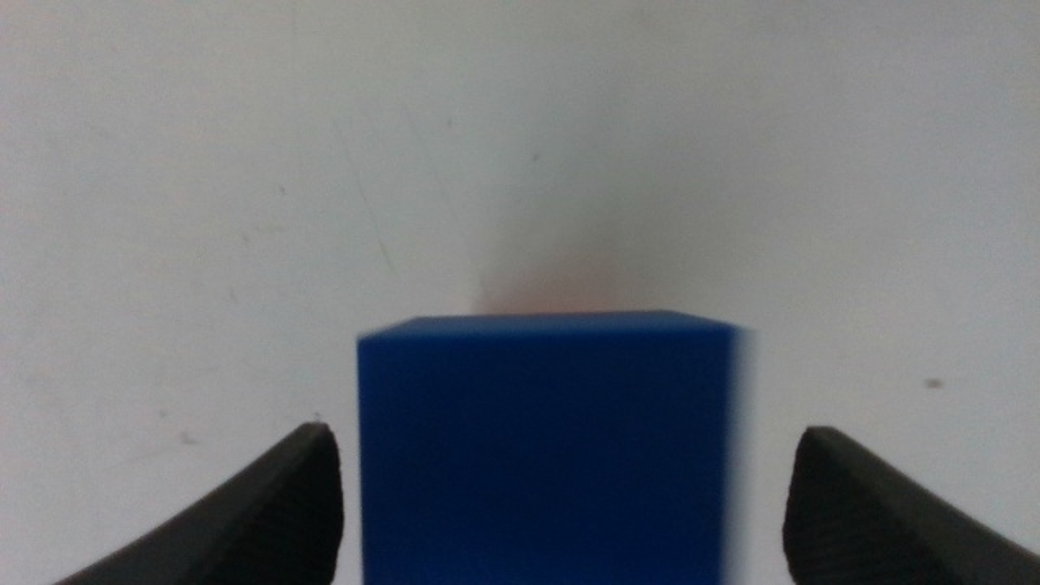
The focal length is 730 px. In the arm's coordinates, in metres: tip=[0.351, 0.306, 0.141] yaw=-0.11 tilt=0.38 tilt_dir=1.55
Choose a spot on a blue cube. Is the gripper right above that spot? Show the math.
Blue cube: pixel (550, 447)
Where the gripper would land: (558, 456)
Offset right in the image: about -0.002 m
Offset up in the image: about 0.002 m
Image right, in the arm's axes = (cos(yaw), sin(yaw)) = (cos(-0.11), sin(-0.11)) = (0.994, -0.110)
Image up, in the arm's axes = (-sin(yaw), cos(yaw)) = (0.110, 0.994)
Move = offset right * image right + offset up * image up = -0.002 * (0.994, -0.110) + 0.002 * (0.110, 0.994) = (-0.002, 0.002) m
New position = tip + move = (0.351, 0.306) + (-0.002, 0.002) = (0.349, 0.308) m
Distance to move = sqrt((-0.002)^2 + 0.002^2) = 0.003 m
Lined up (within 0.02 m)? 0.003 < 0.02, so yes
